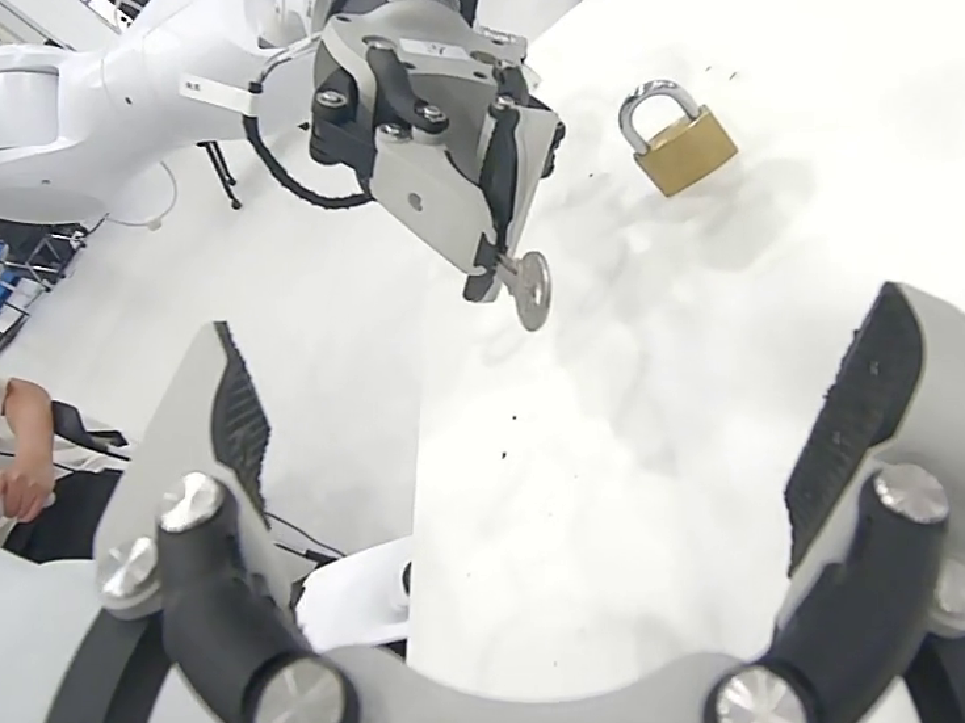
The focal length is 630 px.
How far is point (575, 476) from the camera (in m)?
0.285
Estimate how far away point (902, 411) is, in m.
0.079
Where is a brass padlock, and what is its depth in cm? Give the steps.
Pixel: (695, 146)
Endpoints: (636, 159), (704, 109)
Span in the image = sqrt((704 - 636)^2 + (159 - 109)^2) = 84 px
True span ≈ 4.1 cm
Distance = focal length * true span / span in the image = 630 * 4.1 / 84 = 30.8 cm
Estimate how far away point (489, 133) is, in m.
0.216
